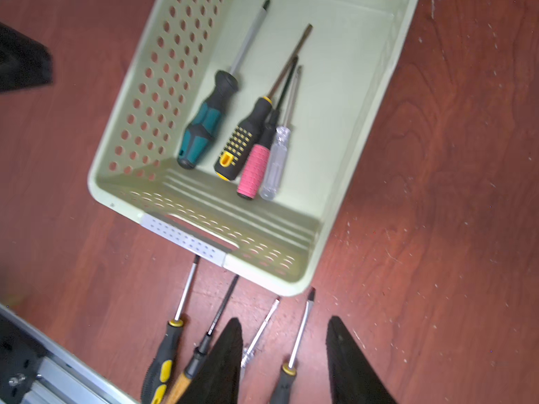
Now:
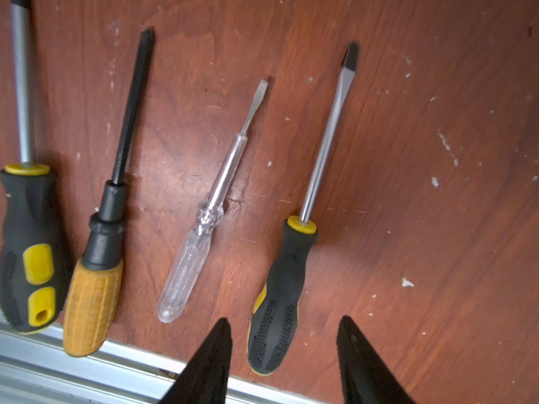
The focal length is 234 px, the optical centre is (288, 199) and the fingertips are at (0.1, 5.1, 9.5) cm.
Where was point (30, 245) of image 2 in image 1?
[166, 360]
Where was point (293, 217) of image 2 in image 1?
[285, 364]
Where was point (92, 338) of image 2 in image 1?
out of view
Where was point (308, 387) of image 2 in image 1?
out of view
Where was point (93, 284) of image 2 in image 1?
[186, 386]
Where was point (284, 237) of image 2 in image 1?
[280, 376]
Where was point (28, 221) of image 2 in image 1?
[169, 348]
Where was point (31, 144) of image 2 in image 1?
[180, 312]
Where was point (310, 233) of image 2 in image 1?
[293, 375]
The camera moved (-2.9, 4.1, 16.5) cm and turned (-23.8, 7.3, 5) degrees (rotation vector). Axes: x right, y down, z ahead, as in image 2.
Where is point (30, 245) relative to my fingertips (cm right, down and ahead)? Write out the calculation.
Match in image 1: (166, 360)
Lens distortion: small
Corrected for the turn = (166, 360) rotated by (23.8, -7.3, -5) degrees = (161, 259)
Parallax in x = 161 - 30 = 131 px
Pixels from centre = 161 - 288 = -127 px
Depth = (focal length · move right - pixels from centre · move ahead) / parallax = (234 · (-2.9) - (-127) · 16.5) / 131 = (-678.6 - (-2095.5)) / 131 = 1416.9 / 131 = 10.8 cm
Right of the camera ≈ -12.0 cm
Down from the camera ≈ 2.0 cm
From the fingertips = (right, down, depth) - fingertips = (-12.0, 2.0, 10.8) - (0.1, 5.1, 9.5) = (-12.1, -3.1, 1.3) cm
Is that point where the fingertips would close? no
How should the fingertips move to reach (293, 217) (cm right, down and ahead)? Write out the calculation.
Match in image 1: (285, 364)
Lens distortion: small, but non-square pixels can throw off triangulation
Depth ≈ 11.6 cm
Right of the camera = (x - centre x) · depth / focal length = (293 - 288) · 11.6 / 234 = 0.2 cm
Down from the camera = (y - centre y) · depth / focal length = (217 - 199) · 11.6 / 234 = 0.9 cm
From the fingertips = (right, down, depth) - fingertips = (0.2, 0.9, 11.6) - (0.1, 5.1, 9.5) = (0.1, -4.2, 2.1) cm
Is that point where the fingertips would close? no
